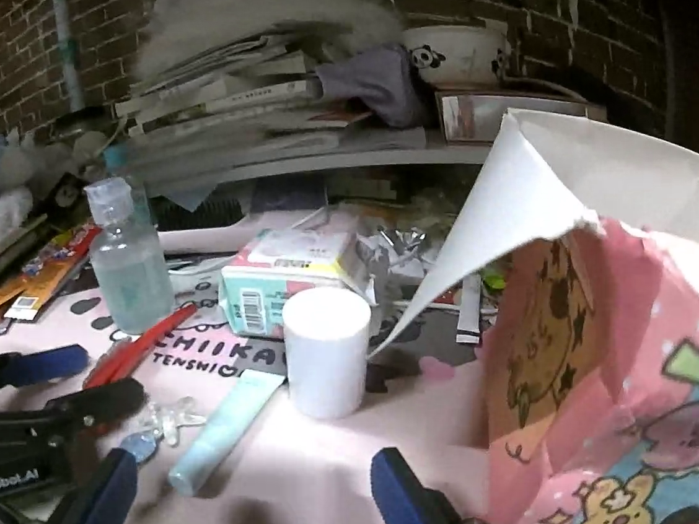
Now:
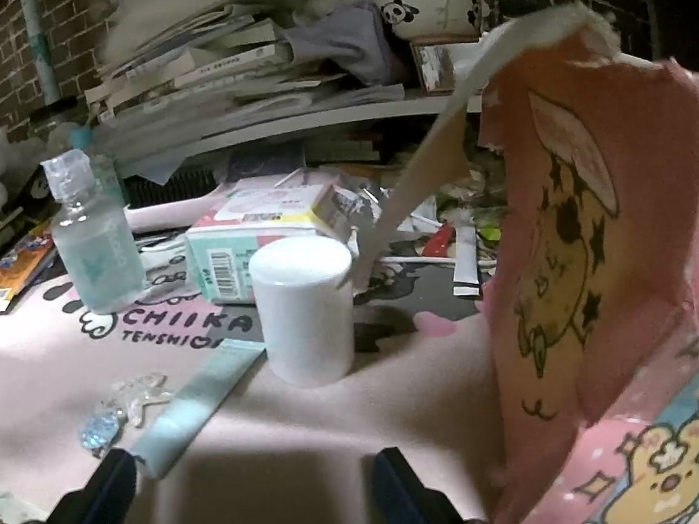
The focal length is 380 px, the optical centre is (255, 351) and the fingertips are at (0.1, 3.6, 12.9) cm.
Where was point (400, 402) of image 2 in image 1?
[402, 438]
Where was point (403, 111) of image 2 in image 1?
[423, 159]
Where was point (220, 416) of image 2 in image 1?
[246, 441]
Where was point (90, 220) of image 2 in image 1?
[129, 248]
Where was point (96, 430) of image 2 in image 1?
[135, 447]
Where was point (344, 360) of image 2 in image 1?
[356, 398]
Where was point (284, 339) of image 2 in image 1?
[307, 378]
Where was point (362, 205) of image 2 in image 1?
[380, 254]
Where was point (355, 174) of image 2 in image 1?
[372, 215]
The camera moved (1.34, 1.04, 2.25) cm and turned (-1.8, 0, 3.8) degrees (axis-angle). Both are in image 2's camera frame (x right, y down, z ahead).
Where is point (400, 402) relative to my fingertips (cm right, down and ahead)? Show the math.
In image 1: (402, 438)
Lens distortion: too large to triangulate
Depth ~ 14.5 cm
Right of the camera ~ 5.8 cm
Down from the camera ~ 2.0 cm
Offset = (right, down, depth) - fingertips = (5.8, 2.0, 14.5) - (0.1, 3.6, 12.9) = (5.7, -1.6, 1.6) cm
Is that point where the fingertips would close? no
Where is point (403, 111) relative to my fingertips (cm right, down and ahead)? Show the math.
In image 1: (423, 159)
Lens distortion: too large to triangulate
Depth ~ 23.1 cm
Right of the camera ~ 11.2 cm
Down from the camera ~ -18.3 cm
Offset = (right, down, depth) - fingertips = (11.2, -18.3, 23.1) - (0.1, 3.6, 12.9) = (11.1, -21.9, 10.2) cm
Is that point where the fingertips would close? no
